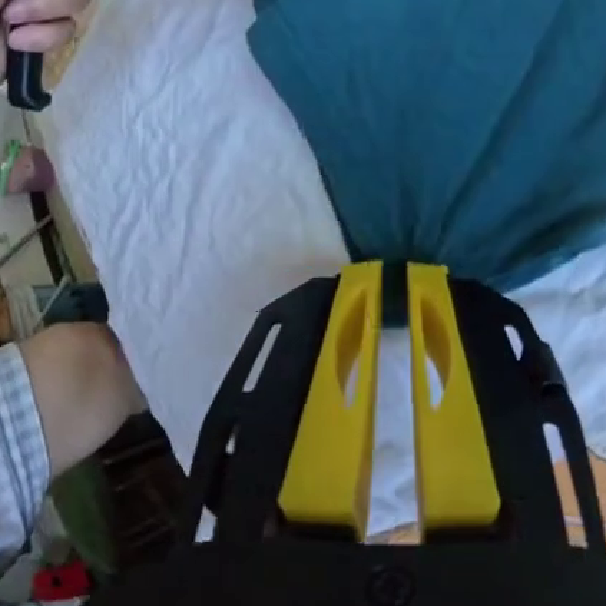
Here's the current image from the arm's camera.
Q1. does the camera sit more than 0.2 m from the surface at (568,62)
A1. no

